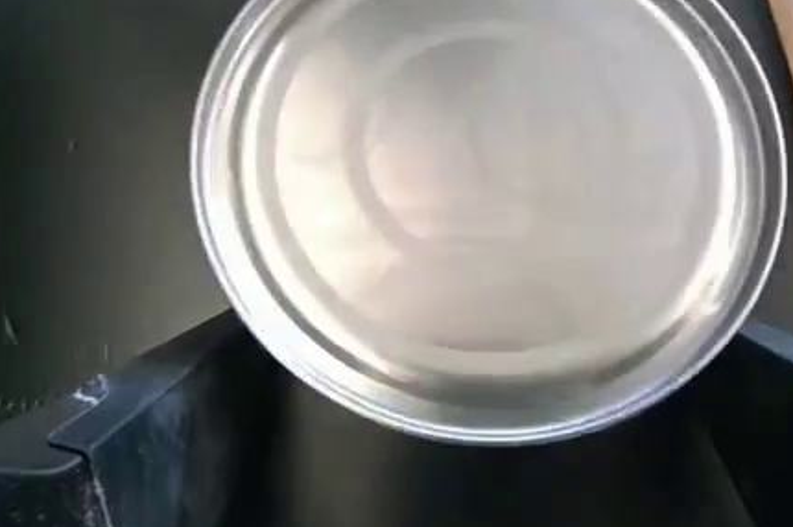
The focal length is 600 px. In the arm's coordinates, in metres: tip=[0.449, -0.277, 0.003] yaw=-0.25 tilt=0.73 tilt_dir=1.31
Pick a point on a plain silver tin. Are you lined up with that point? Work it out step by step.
Plain silver tin: at (489, 157)
Going straight down, the gripper lands at: (491, 337)
Offset right in the picture: about -0.004 m
Offset up in the picture: about 0.019 m
Picture right, in the arm's axes = (cos(yaw), sin(yaw)) = (cos(-0.25), sin(-0.25)) = (0.969, -0.247)
Picture up, in the arm's axes = (-sin(yaw), cos(yaw)) = (0.247, 0.969)
Move = offset right * picture right + offset up * picture up = -0.004 * (0.969, -0.247) + 0.019 * (0.247, 0.969) = (0.001, 0.019) m
Target = tip + move = (0.449, -0.277) + (0.001, 0.019) = (0.450, -0.258) m
Length of the move = sqrt(0.001^2 + 0.019^2) = 0.019 m
Lined up (within 0.02 m)? 0.019 < 0.02, so yes
